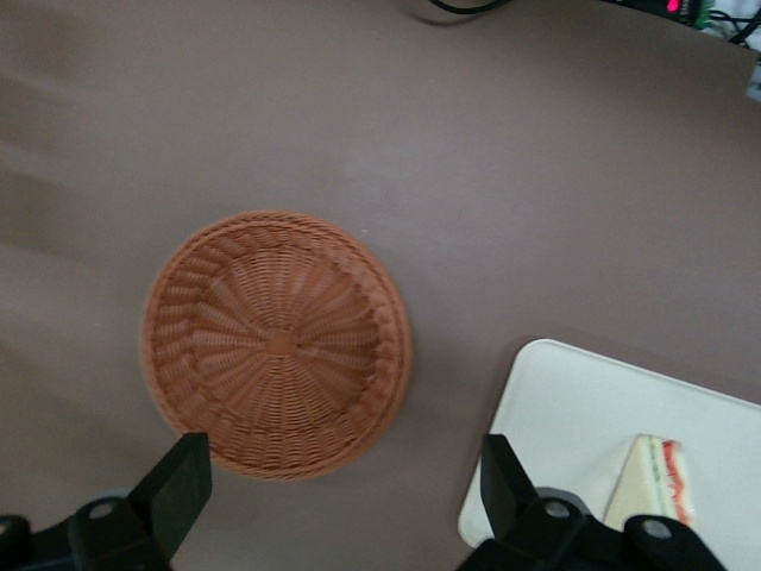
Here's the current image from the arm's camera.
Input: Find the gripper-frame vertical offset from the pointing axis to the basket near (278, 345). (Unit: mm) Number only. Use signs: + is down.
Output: 69
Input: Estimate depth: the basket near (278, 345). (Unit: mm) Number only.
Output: 529
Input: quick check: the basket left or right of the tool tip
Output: left
